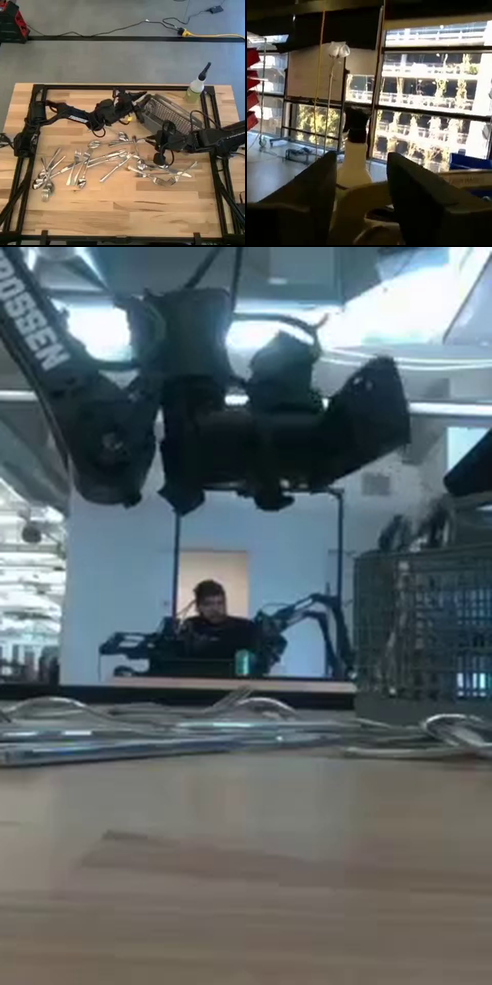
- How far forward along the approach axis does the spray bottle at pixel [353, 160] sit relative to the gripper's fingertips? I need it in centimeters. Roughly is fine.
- 25cm.
